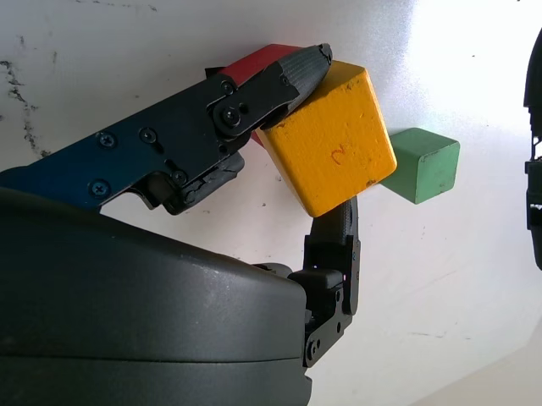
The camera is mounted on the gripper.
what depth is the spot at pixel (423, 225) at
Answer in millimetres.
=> 378
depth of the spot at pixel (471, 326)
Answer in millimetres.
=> 532
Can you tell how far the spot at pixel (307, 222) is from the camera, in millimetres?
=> 306
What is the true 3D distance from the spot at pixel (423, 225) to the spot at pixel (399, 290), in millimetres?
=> 90
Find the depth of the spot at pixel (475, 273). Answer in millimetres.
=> 468
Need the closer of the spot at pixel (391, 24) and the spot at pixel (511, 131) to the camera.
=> spot at pixel (391, 24)
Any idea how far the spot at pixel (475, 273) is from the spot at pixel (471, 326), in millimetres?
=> 122
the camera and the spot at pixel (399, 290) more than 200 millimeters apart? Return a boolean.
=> true
